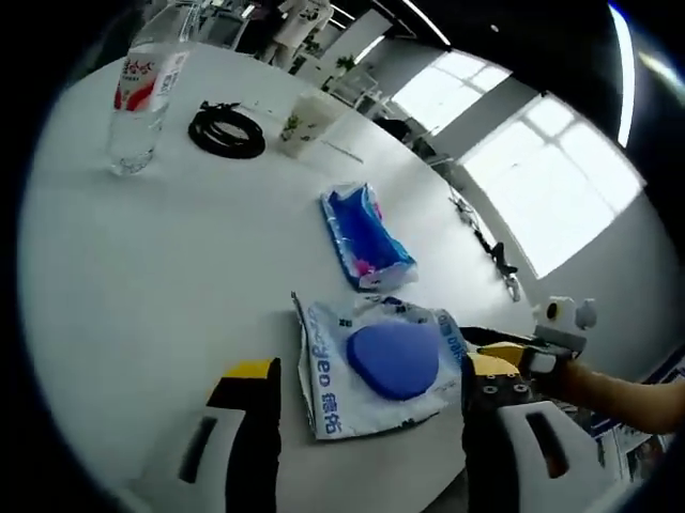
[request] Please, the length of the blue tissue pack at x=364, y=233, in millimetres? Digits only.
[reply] 146
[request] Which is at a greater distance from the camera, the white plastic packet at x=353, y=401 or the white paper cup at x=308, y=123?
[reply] white paper cup
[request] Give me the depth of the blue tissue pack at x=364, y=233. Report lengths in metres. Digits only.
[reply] 0.266
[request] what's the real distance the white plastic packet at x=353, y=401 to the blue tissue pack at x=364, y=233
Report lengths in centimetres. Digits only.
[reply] 18.3
